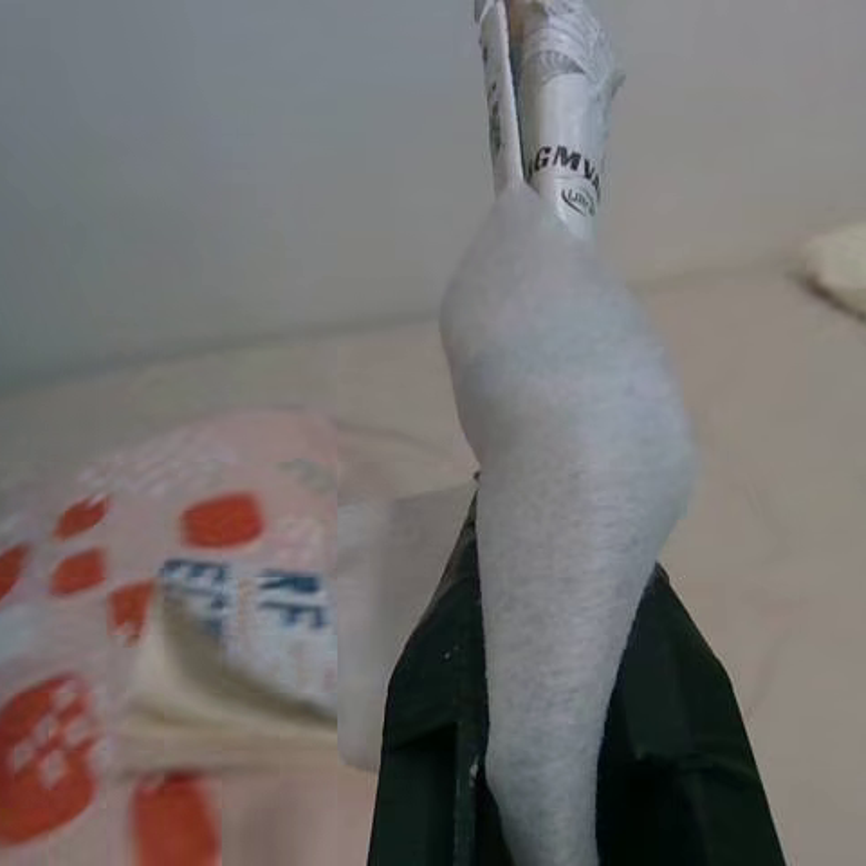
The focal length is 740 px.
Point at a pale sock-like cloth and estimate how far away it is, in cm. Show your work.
Position in the image: (571, 414)
Opposite edges: (478, 533), (681, 513)
Span in pixels = √((681 - 478)² + (533 - 513)²) = 204 px
Actual span ≈ 1.9 cm
Distance from the camera = focal length · actual span / span in pixels = 740 · 1.9 / 204 = 6.9 cm
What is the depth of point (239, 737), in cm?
37.9
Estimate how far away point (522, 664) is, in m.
0.062
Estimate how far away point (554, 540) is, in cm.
6.5
